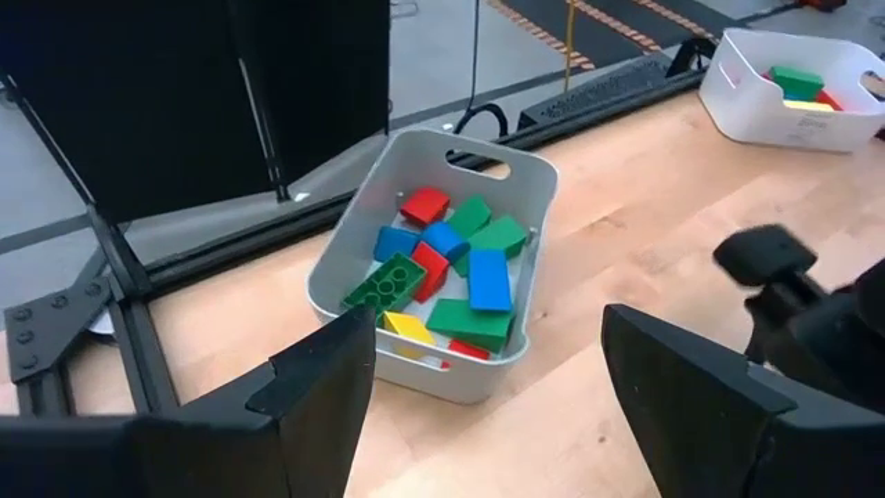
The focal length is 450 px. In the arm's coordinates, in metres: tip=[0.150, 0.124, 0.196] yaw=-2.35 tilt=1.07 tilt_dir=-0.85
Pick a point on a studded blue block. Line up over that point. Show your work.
Studded blue block: pixel (440, 235)
Spot straight below the gripper: below the picture
Offset right in the picture ≈ 0.006 m
Offset up in the picture ≈ 0.206 m
Picture right, in the arm's axes = (cos(yaw), sin(yaw)) = (cos(-2.35), sin(-2.35)) = (-0.703, -0.711)
Picture up, in the arm's axes = (-sin(yaw), cos(yaw)) = (0.711, -0.703)
Move = offset right · picture right + offset up · picture up = 0.006 · (-0.703, -0.711) + 0.206 · (0.711, -0.703) = (0.142, -0.149) m
New position = tip + move = (0.150, 0.124) + (0.142, -0.149) = (0.292, -0.025) m
Distance to move = √(0.142² + (-0.149)²) = 0.206 m
Already lined up (within 0.02 m)? 0.206 ≥ 0.02, so no
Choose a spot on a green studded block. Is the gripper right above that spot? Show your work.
Green studded block: pixel (472, 216)
Spot straight below the gripper: below the picture
Offset right in the picture ≈ 0.035 m
Offset up in the picture ≈ 0.233 m
Picture right, in the arm's axes = (cos(yaw), sin(yaw)) = (cos(-2.35), sin(-2.35)) = (-0.703, -0.711)
Picture up, in the arm's axes = (-sin(yaw), cos(yaw)) = (0.711, -0.703)
Move = offset right · picture right + offset up · picture up = 0.035 · (-0.703, -0.711) + 0.233 · (0.711, -0.703) = (0.141, -0.189) m
New position = tip + move = (0.150, 0.124) + (0.141, -0.189) = (0.291, -0.065) m
Distance to move = √(0.141² + (-0.189)²) = 0.236 m
Lined up (within 0.02 m)? 0.236 ≥ 0.02, so no
